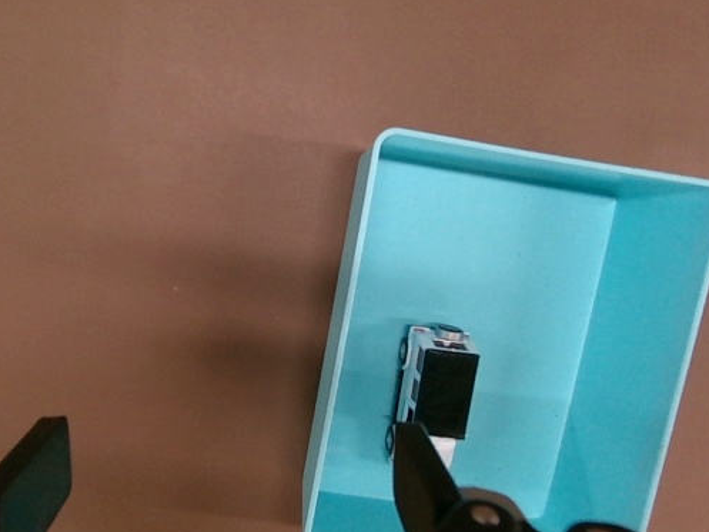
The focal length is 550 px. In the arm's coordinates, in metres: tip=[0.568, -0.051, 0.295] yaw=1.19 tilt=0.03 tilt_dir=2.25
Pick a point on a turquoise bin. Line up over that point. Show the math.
Turquoise bin: pixel (572, 264)
Spot straight below the gripper: (251, 275)
Gap right in the picture ≈ 0.274 m
Gap up in the picture ≈ 0.004 m
Picture right, in the arm's axes = (cos(yaw), sin(yaw)) = (cos(1.19), sin(1.19)) = (0.372, 0.928)
Picture up, in the arm's axes = (-sin(yaw), cos(yaw)) = (-0.928, 0.372)
Move = gap right · picture right + gap up · picture up = 0.274 · (0.372, 0.928) + 0.004 · (-0.928, 0.372) = (0.098, 0.256) m
New position = tip + move = (0.568, -0.051) + (0.098, 0.256) = (0.666, 0.205) m
Length of the move = √(0.098² + 0.256²) = 0.274 m
Lined up before the move (within 0.02 m)? 0.274 ≥ 0.02, so no
